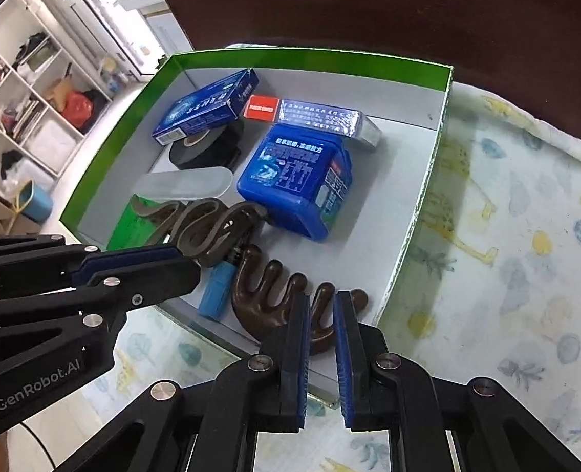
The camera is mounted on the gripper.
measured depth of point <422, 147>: 21.9 cm
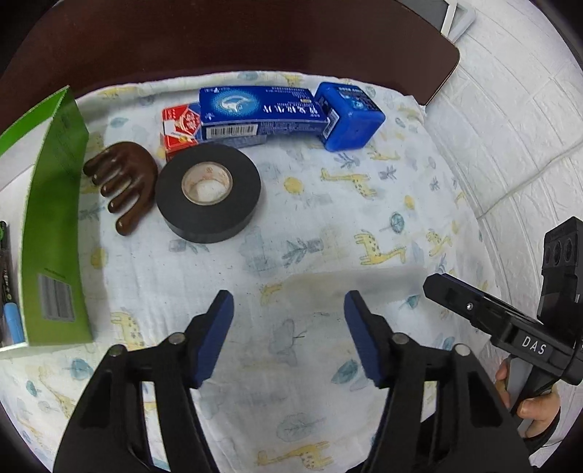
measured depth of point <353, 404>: 12.8 cm
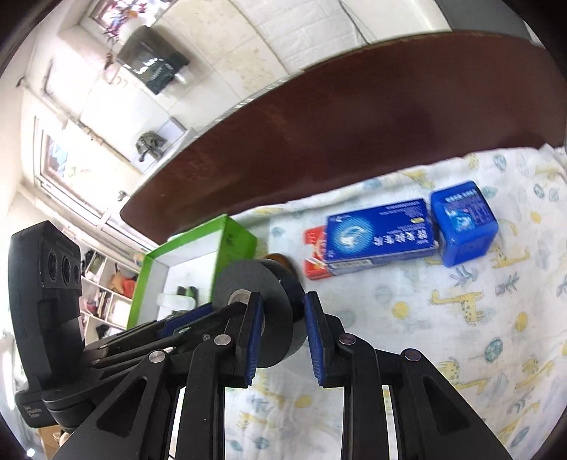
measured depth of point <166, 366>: 6.0 cm
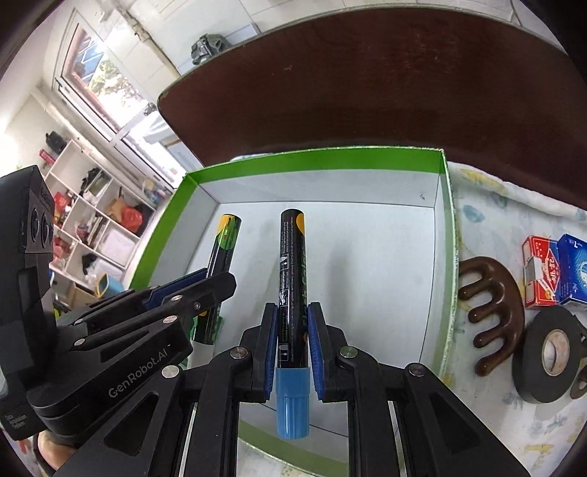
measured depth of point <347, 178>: 18.0 cm
